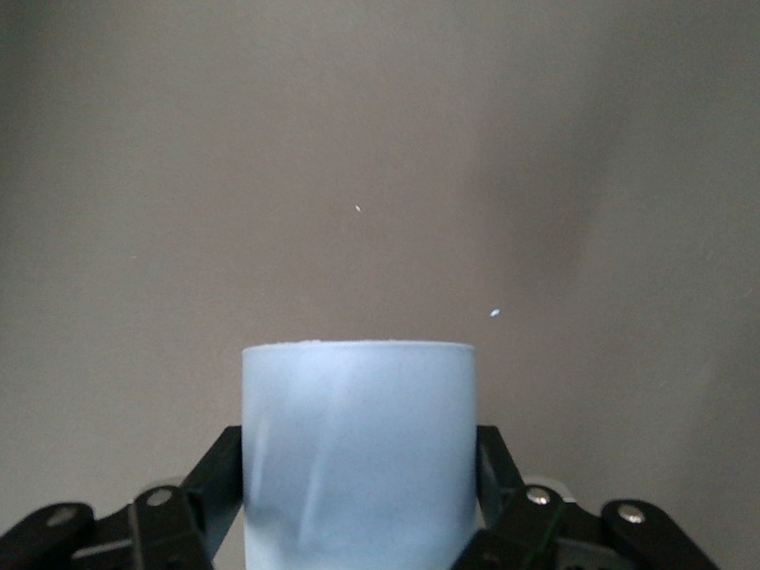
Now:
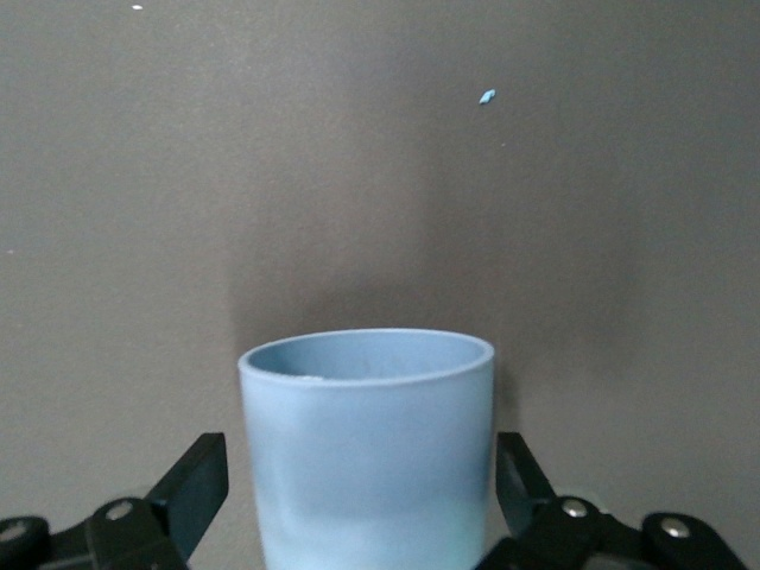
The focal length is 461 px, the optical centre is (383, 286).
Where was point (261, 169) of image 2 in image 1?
[380, 303]
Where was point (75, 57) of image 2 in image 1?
[315, 218]
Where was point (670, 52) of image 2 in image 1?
[578, 324]
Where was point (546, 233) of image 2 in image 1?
[489, 379]
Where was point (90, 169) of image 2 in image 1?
[304, 272]
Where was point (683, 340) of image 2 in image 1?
[525, 443]
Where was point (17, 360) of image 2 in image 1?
[244, 342]
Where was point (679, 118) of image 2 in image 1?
[568, 353]
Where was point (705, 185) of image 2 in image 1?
[565, 386]
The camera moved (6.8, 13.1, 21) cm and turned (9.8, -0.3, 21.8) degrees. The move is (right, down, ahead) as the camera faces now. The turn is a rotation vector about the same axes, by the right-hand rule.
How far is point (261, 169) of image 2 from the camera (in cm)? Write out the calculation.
Same point in image 1: (380, 303)
Lens distortion: small
With the camera's turn undone = (380, 303) rotated by (-9.8, 0.3, -21.8) degrees = (404, 381)
Parallax in y = 381 − 169 = 212 px
Pixels from centre = 381 − 286 = 95 px
Depth = (focal length × move down − pixels from centre × move ahead) / parallax = (461 × 13.1 − 95 × 21) / 212 = (6039.1 − 1995) / 212 = 4044.1 / 212 = 19.1 cm
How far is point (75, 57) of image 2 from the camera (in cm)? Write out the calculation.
Same point in image 1: (315, 218)
Lens distortion: small
With the camera's turn undone = (315, 218) rotated by (-9.8, 0.3, -21.8) degrees = (312, 325)
Parallax in y = 325 − 57 = 268 px
Pixels from centre = 325 − 286 = 39 px
Depth = (focal length × move down − pixels from centre × move ahead) / parallax = (461 × 13.1 − 39 × 21) / 268 = (6039.1 − 819) / 268 = 5220.1 / 268 = 19.5 cm
